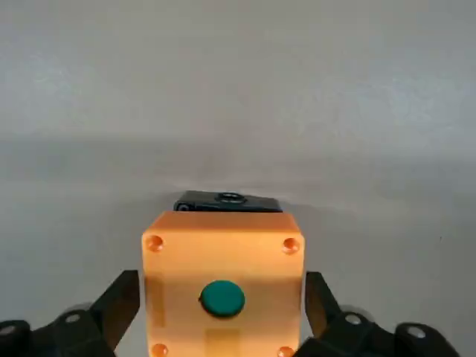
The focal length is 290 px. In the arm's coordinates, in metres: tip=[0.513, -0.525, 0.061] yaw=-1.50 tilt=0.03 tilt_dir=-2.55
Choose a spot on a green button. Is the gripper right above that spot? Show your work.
Green button: at (222, 297)
Going straight down, the gripper lands at: (224, 276)
Error right in the image ~ 0.000 m
Error up in the image ~ -0.002 m
Image right, in the arm's axes = (cos(yaw), sin(yaw)) = (cos(-1.50), sin(-1.50)) = (0.071, -0.997)
Image up, in the arm's axes = (-sin(yaw), cos(yaw)) = (0.997, 0.071)
Move = error right * image right + error up * image up = 0.000 * (0.071, -0.997) + (-0.002) * (0.997, 0.071) = (-0.002, 0.000) m
New position = tip + move = (0.513, -0.525) + (-0.002, 0.000) = (0.511, -0.525) m
Distance to move = sqrt((-0.002)**2 + 0.000**2) = 0.002 m
Lined up (within 0.02 m)? 0.002 < 0.02, so yes
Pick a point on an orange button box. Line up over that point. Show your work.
Orange button box: at (223, 256)
Going straight down, the gripper lands at: (224, 276)
Error right in the image ~ 0.001 m
Error up in the image ~ 0.019 m
Image right, in the arm's axes = (cos(yaw), sin(yaw)) = (cos(-1.50), sin(-1.50)) = (0.071, -0.997)
Image up, in the arm's axes = (-sin(yaw), cos(yaw)) = (0.997, 0.071)
Move = error right * image right + error up * image up = 0.001 * (0.071, -0.997) + 0.019 * (0.997, 0.071) = (0.019, 0.000) m
New position = tip + move = (0.513, -0.525) + (0.019, 0.000) = (0.532, -0.525) m
Distance to move = sqrt(0.019**2 + 0.000**2) = 0.019 m
Lined up to begin with (within 0.02 m)? 0.019 < 0.02, so yes
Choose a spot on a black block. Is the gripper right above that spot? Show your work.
Black block: at (229, 201)
Going straight down, the gripper lands at: (224, 276)
Error right in the image ~ 0.002 m
Error up in the image ~ 0.032 m
Image right, in the arm's axes = (cos(yaw), sin(yaw)) = (cos(-1.50), sin(-1.50)) = (0.071, -0.997)
Image up, in the arm's axes = (-sin(yaw), cos(yaw)) = (0.997, 0.071)
Move = error right * image right + error up * image up = 0.002 * (0.071, -0.997) + 0.032 * (0.997, 0.071) = (0.032, 0.000) m
New position = tip + move = (0.513, -0.525) + (0.032, 0.000) = (0.545, -0.525) m
Distance to move = sqrt(0.032**2 + 0.000**2) = 0.032 m
Lined up (within 0.02 m)? 0.032 >= 0.02, so no
